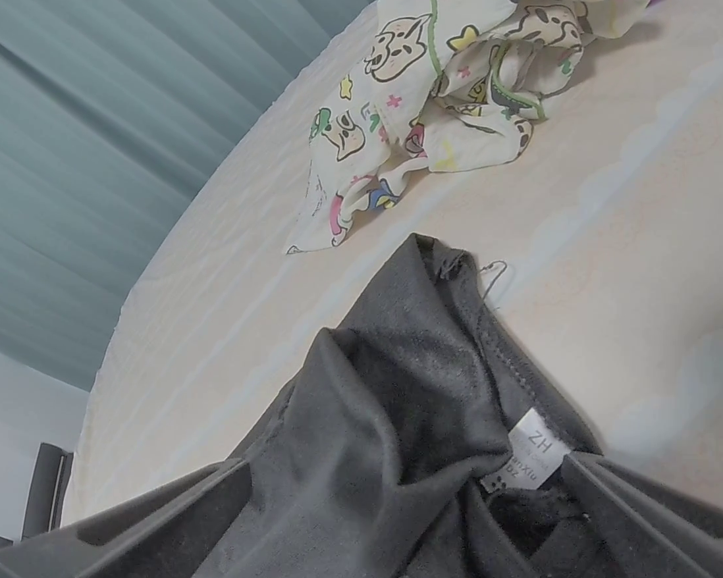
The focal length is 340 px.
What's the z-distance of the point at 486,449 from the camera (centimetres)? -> 9.8 centimetres
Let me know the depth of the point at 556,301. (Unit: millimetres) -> 113 millimetres
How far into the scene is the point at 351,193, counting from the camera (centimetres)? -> 21.6 centimetres
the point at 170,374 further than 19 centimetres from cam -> yes
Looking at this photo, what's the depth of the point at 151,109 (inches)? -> 46.8 inches
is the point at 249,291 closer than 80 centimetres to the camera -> yes
